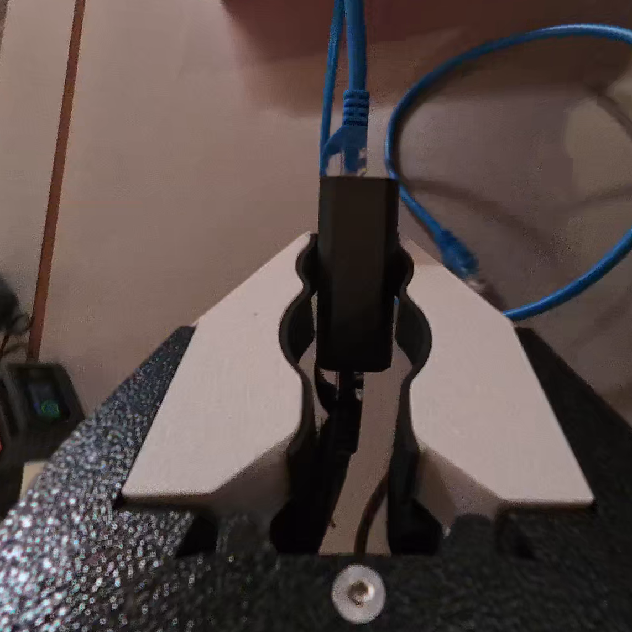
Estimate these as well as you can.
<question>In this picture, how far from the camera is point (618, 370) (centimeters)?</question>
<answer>It's about 20.4 centimeters away.</answer>
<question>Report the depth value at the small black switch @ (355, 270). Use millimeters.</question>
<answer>113 millimeters, roughly.</answer>
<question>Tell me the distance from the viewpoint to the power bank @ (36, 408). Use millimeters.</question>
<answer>The power bank @ (36, 408) sits about 377 millimeters away.</answer>
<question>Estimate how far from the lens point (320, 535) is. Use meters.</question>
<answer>Estimated at 0.114 meters.</answer>
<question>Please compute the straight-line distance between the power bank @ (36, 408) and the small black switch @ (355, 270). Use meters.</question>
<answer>Estimated: 0.358 meters.</answer>
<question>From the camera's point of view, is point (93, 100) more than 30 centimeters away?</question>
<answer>Yes</answer>
